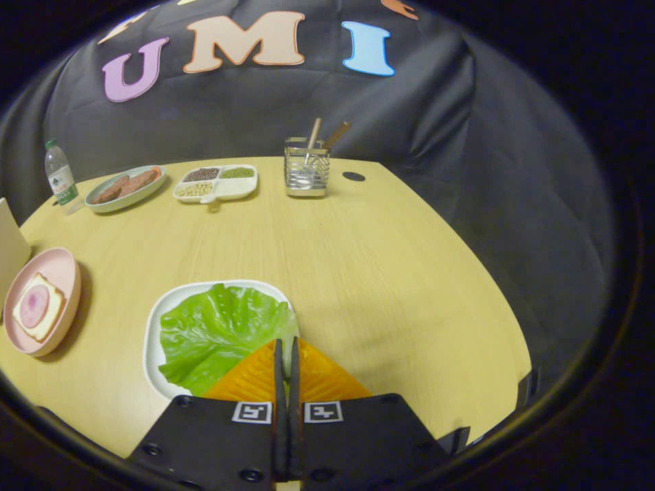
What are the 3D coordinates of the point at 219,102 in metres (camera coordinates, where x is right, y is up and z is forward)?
(-0.298, 0.507, 0.482)

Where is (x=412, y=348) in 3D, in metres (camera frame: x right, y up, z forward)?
(0.094, -0.121, 0.200)

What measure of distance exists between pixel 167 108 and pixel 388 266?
79.0 cm

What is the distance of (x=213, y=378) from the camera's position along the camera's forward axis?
124 millimetres

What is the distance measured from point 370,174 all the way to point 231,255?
18.08 inches

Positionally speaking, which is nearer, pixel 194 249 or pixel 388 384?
pixel 388 384

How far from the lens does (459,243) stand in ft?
1.236

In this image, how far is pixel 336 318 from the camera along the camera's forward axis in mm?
221

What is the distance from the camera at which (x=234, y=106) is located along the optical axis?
1.666 ft

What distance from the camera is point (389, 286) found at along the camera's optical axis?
26.9 centimetres

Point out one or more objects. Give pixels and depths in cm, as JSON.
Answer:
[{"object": "counter", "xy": [367, 251], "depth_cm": 31.5}, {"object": "white tray", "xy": [152, 327], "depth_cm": 15.5}, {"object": "draped booth wall", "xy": [258, 123], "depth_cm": 57.1}]

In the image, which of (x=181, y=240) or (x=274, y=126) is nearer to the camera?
(x=181, y=240)

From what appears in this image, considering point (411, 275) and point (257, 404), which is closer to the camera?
point (257, 404)

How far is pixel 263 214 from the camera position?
0.353m

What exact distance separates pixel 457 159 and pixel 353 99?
45.5 centimetres

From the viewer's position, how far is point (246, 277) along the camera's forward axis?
246 millimetres

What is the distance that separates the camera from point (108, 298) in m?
0.165
